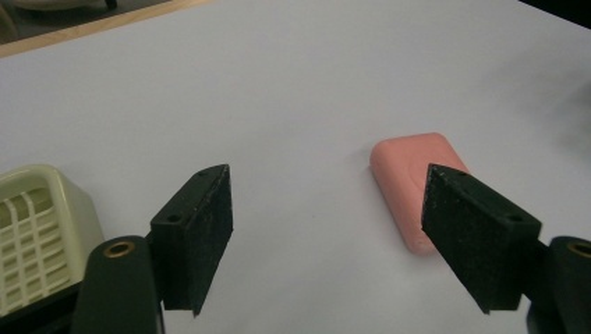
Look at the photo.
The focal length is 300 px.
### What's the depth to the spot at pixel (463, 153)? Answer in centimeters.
23.4

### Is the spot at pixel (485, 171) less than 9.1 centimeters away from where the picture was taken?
No.

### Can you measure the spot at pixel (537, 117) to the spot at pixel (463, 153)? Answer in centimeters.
9.0

